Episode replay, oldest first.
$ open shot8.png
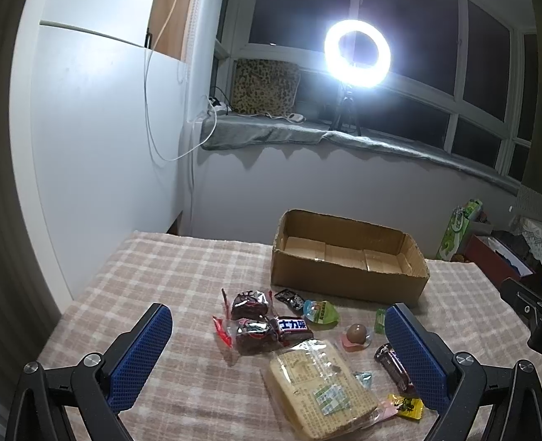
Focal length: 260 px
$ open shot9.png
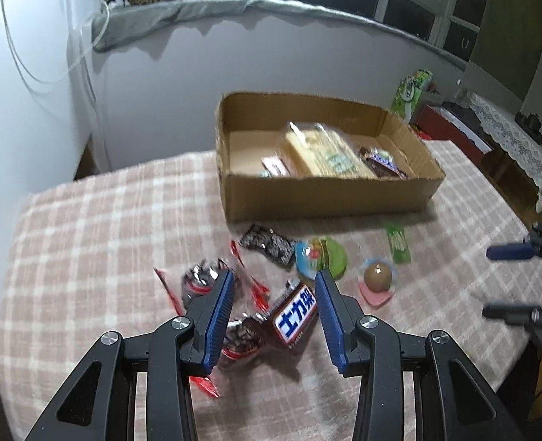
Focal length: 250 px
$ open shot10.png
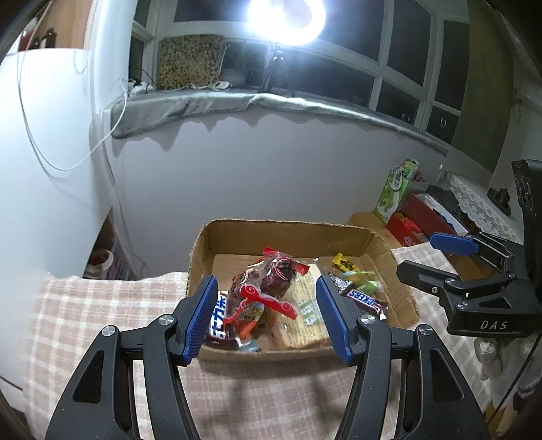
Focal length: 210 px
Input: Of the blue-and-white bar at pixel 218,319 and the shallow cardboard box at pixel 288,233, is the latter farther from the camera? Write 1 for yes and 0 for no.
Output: 1
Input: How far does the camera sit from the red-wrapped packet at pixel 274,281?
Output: About 188 millimetres
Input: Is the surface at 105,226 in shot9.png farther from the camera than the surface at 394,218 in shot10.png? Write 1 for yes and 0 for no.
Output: 0
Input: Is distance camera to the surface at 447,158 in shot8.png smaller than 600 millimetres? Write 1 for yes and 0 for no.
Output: 0
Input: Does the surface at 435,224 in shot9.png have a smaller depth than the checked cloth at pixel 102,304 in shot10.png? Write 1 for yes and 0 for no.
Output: 0
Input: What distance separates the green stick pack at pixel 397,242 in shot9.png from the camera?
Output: About 239 millimetres
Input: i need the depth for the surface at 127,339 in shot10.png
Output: About 63 millimetres
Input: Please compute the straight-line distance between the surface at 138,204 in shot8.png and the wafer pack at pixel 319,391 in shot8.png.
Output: About 526 millimetres
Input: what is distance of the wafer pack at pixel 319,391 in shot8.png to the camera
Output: About 198 millimetres
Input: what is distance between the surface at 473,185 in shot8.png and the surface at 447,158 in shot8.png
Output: About 238 millimetres
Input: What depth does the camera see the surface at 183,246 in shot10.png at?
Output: About 750 millimetres
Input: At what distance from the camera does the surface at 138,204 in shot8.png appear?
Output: About 535 millimetres
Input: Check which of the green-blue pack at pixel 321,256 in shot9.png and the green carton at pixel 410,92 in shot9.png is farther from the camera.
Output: The green carton
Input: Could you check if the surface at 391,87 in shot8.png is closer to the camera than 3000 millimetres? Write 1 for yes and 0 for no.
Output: 1
